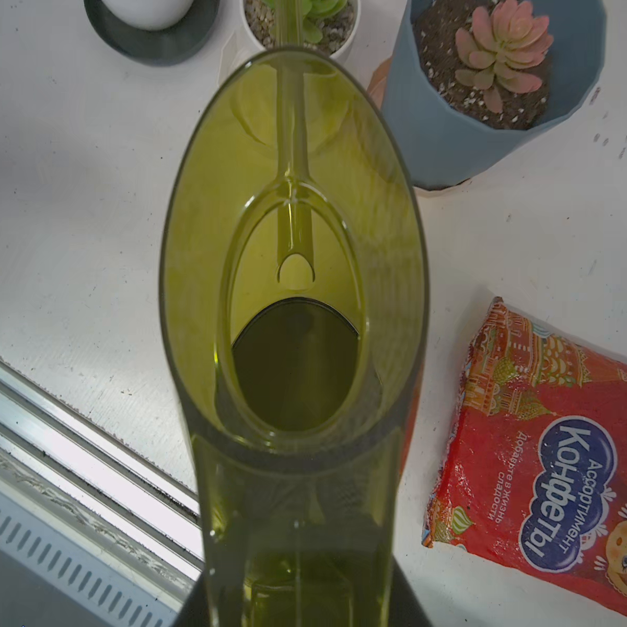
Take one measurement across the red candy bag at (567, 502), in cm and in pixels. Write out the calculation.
Physical span ≈ 19.2 cm
Endpoints: (539, 578), (620, 363)
Span in pixels = √((620 − 539)² + (578 − 363)²) = 230 px
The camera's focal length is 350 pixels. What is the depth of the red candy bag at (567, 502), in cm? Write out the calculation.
Distance from the camera = focal length × physical span ÷ span in pixels = 350 × 19.2 ÷ 230 = 29.2 cm
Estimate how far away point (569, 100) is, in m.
0.24
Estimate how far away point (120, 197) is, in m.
0.33
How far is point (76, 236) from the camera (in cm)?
32.9
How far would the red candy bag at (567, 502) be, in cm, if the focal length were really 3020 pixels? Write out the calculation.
Distance from the camera = focal length × physical span ÷ span in pixels = 3020 × 19.2 ÷ 230 = 252.1 cm
